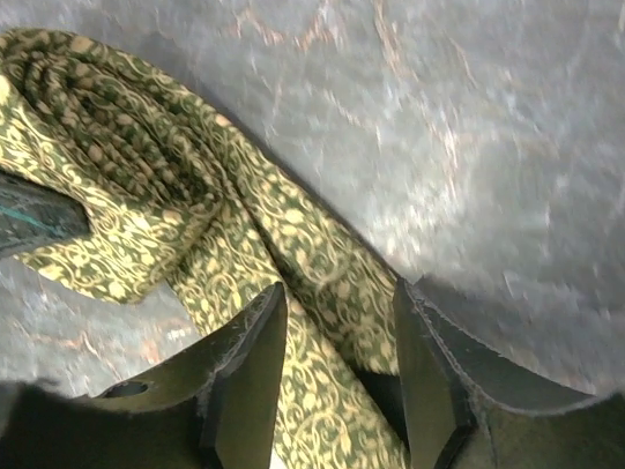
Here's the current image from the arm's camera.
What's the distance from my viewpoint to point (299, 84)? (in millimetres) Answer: 171 mm
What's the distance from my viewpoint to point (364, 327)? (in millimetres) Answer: 157 mm
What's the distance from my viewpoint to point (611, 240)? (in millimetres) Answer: 123 mm
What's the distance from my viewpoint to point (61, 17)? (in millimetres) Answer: 239 mm
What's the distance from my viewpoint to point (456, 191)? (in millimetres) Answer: 144 mm
